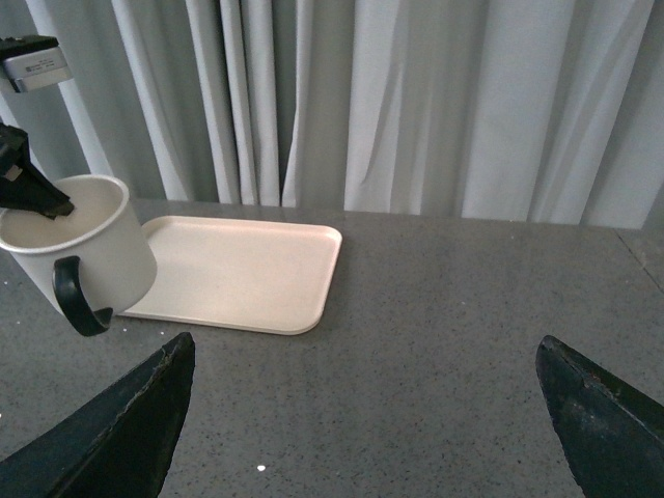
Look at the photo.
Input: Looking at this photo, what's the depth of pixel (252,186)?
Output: 69.0 cm
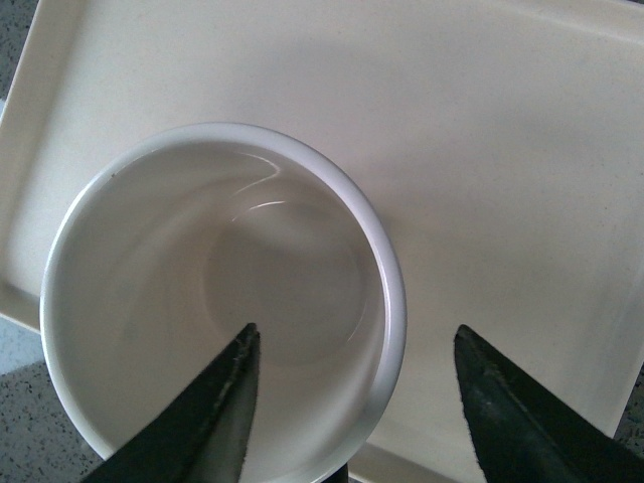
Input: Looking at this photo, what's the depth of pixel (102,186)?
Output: 10.0 cm
